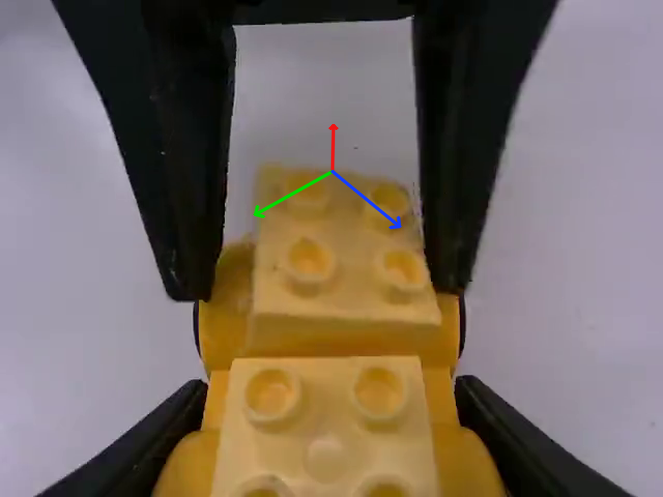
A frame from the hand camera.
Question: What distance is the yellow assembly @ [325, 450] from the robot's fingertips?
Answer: approx 3.4 cm

